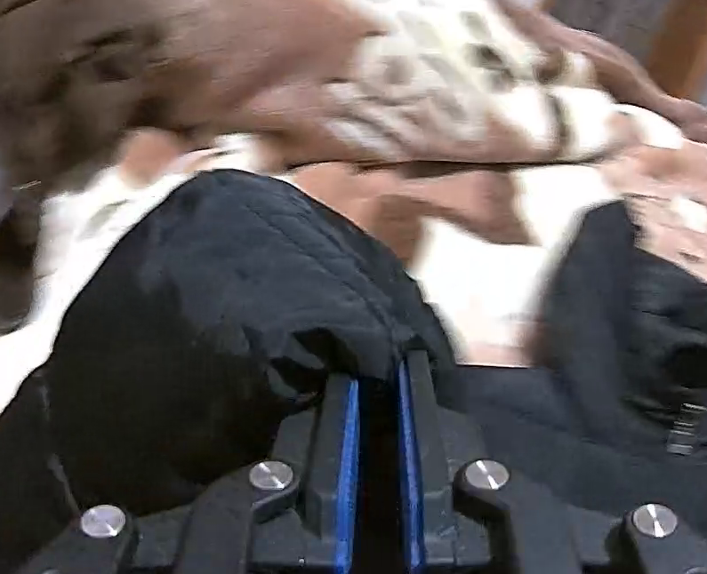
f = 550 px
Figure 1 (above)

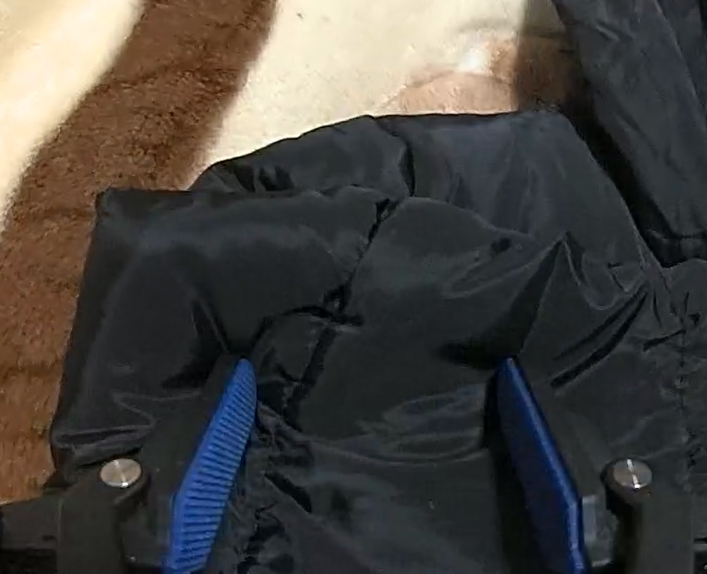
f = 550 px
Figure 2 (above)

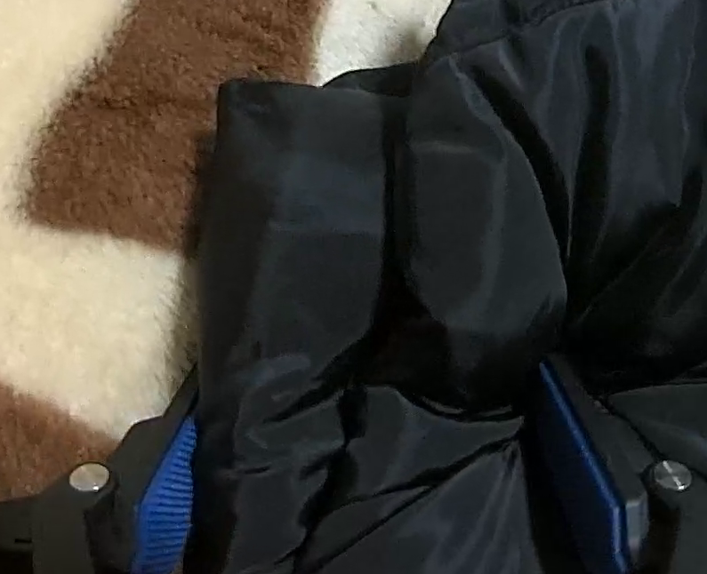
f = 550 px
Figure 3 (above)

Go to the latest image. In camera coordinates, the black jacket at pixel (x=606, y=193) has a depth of 10cm.
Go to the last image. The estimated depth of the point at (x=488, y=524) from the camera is 9cm.
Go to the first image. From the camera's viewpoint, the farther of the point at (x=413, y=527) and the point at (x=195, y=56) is the point at (x=195, y=56).
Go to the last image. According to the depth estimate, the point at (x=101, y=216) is 10cm from the camera.
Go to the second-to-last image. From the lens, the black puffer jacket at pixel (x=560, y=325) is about 12cm away.
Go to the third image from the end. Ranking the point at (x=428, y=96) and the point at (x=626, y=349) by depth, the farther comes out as the point at (x=428, y=96).
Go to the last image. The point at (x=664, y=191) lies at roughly 10cm from the camera.
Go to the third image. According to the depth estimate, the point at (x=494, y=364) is 10cm from the camera.
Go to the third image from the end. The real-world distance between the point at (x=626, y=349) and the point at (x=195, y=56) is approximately 47cm.
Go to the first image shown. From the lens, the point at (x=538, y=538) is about 6cm away.
